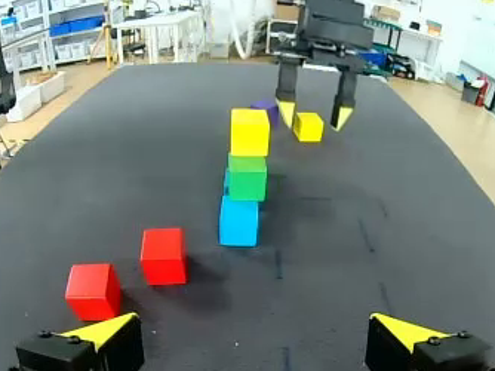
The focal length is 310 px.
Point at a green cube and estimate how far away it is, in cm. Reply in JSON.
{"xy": [248, 171], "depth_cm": 24.1}
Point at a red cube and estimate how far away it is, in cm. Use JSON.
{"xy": [162, 245], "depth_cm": 21.4}
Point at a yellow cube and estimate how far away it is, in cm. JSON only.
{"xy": [248, 122], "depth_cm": 23.9}
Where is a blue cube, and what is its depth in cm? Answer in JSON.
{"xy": [237, 212], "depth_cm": 24.7}
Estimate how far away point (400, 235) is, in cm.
28.3
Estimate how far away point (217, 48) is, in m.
3.700
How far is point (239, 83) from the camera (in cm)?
58.3
